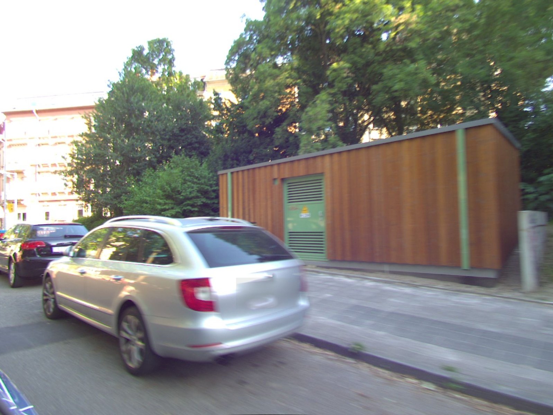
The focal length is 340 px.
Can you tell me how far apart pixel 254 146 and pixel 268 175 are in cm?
633

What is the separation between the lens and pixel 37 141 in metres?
42.1

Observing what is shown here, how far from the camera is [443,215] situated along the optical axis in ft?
22.8

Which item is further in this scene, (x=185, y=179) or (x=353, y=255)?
(x=185, y=179)

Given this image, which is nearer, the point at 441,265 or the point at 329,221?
the point at 441,265

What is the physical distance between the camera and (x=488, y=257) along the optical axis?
6.45 m

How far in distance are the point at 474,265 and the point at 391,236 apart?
1.66 m

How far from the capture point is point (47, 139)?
4187cm

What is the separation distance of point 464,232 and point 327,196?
3.24m

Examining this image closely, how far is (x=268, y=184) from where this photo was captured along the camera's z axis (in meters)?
10.1

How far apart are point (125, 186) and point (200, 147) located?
482 centimetres

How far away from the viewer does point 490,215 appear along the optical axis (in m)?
6.41

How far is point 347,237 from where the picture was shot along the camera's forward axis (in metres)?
8.37

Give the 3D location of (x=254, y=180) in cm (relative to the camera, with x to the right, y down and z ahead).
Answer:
(-68, -82, 1058)

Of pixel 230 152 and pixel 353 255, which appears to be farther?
pixel 230 152

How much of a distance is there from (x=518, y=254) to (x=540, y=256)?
45cm

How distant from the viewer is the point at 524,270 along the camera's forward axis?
21.8 feet

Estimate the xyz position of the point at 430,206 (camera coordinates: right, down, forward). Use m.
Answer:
(3.17, -0.03, 7.13)

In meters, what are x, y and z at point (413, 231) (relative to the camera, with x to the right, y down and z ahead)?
(2.90, 0.49, 7.34)

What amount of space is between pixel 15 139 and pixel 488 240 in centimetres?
5204

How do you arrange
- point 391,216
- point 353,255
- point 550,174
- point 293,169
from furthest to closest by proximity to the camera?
point 550,174
point 293,169
point 353,255
point 391,216

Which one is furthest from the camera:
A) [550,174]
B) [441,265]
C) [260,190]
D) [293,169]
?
[550,174]

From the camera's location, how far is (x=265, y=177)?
403 inches
